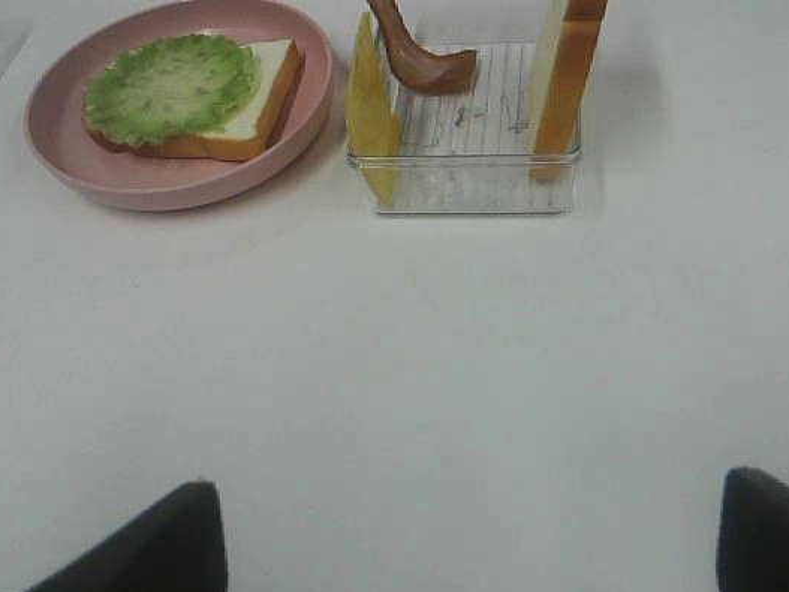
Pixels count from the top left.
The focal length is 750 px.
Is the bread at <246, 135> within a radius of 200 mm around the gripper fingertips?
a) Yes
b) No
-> b
